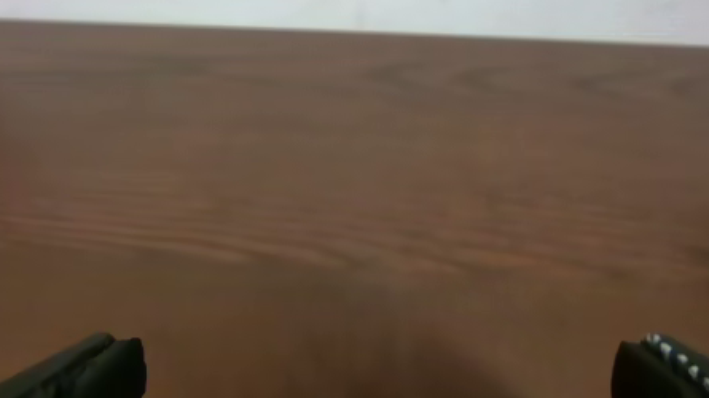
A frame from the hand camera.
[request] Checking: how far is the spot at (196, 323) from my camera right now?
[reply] 0.295 m
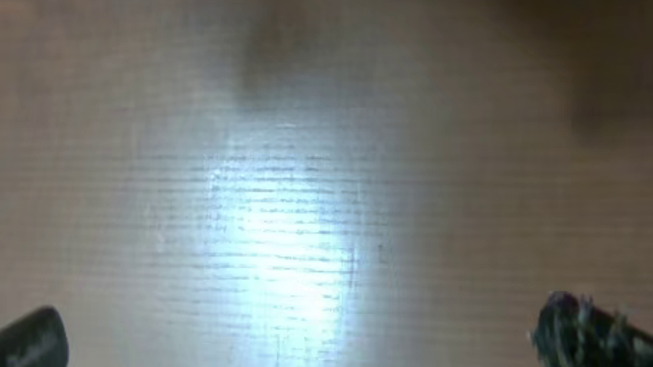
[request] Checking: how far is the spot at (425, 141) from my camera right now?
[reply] 0.141 m
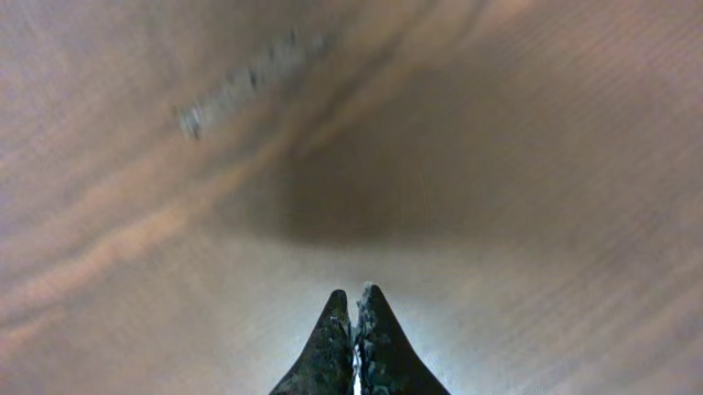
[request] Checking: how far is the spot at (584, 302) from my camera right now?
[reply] 0.159 m
